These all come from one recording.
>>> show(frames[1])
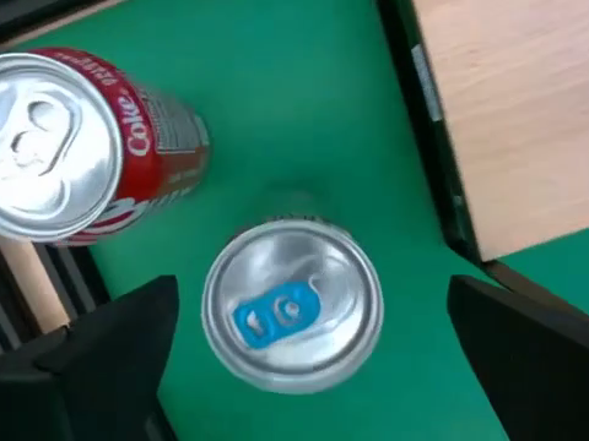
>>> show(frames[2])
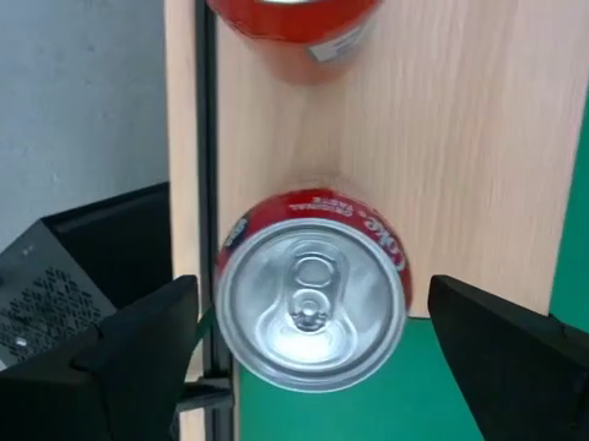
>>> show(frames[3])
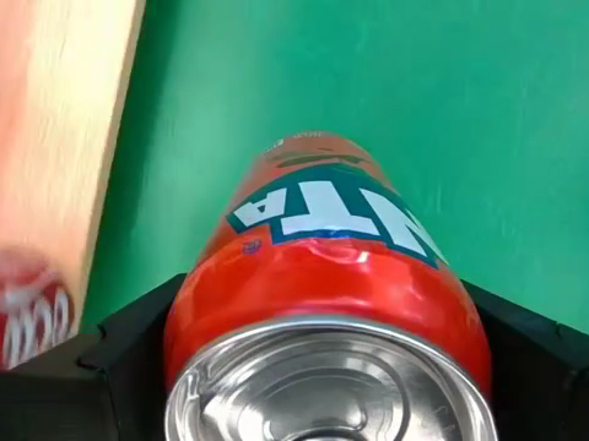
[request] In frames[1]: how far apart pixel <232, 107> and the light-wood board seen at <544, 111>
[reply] About 15.2 centimetres.
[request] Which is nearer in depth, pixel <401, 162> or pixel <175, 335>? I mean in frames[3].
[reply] Pixel <175, 335>.
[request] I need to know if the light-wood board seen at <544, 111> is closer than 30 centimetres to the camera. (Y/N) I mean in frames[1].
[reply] Y.
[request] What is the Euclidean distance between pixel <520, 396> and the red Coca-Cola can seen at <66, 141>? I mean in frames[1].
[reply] About 12.1 centimetres.
